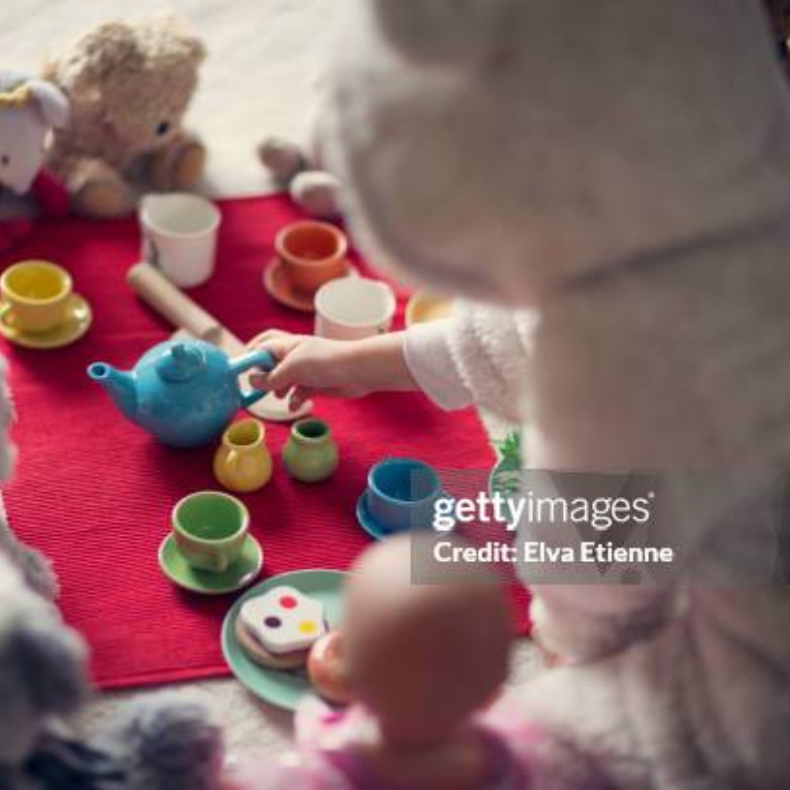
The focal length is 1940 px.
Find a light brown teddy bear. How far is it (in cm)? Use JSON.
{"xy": [128, 115], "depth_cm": 165.2}
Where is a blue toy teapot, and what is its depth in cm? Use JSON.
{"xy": [182, 390], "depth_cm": 142.0}
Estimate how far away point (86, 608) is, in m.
1.34
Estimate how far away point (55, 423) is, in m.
1.48
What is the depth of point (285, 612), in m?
1.32
